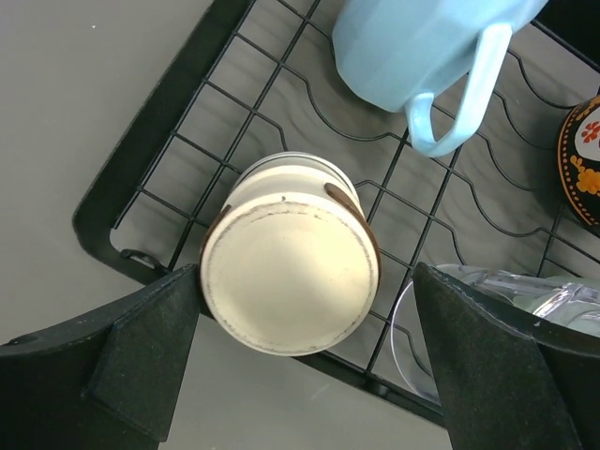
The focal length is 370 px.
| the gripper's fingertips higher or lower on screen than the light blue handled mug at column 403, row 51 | lower |
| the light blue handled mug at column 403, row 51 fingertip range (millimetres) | 120 |
